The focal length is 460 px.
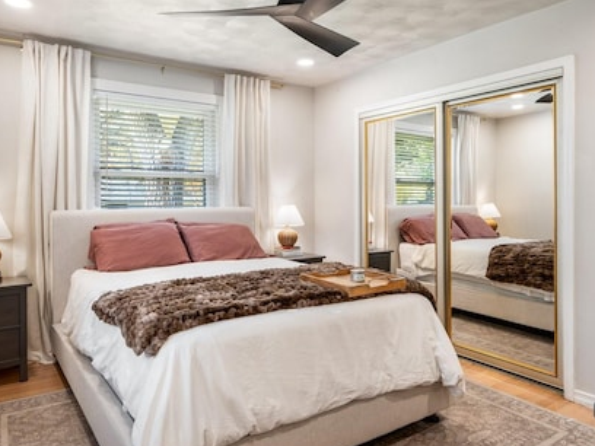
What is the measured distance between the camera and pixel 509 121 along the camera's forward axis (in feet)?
10.8

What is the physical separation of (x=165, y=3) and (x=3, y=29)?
56.8 inches

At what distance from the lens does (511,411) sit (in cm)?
279

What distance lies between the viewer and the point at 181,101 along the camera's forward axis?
4262 millimetres

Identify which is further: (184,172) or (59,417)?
(184,172)

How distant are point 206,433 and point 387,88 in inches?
134

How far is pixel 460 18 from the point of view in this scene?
315cm

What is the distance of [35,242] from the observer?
3534 millimetres

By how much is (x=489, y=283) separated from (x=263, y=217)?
2200 mm

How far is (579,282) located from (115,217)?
3.40 m

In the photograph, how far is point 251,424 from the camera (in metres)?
1.85

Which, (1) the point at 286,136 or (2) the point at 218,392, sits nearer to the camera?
(2) the point at 218,392

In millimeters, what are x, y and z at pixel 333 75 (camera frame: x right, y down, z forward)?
(367, -1534, 4607)

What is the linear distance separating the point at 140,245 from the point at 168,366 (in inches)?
73.3

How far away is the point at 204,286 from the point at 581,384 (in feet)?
7.86

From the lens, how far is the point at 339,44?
7.98 feet

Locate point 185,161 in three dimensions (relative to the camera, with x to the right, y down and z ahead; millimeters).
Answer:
(-1079, -606, 4360)

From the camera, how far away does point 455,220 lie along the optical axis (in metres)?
3.74

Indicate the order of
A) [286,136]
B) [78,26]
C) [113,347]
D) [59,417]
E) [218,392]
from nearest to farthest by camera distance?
1. [218,392]
2. [113,347]
3. [59,417]
4. [78,26]
5. [286,136]

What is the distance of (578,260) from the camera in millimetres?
2902

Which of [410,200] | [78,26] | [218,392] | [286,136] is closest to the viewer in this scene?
[218,392]

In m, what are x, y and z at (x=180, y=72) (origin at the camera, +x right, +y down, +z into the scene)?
(-1.12, -1.45, 4.25)
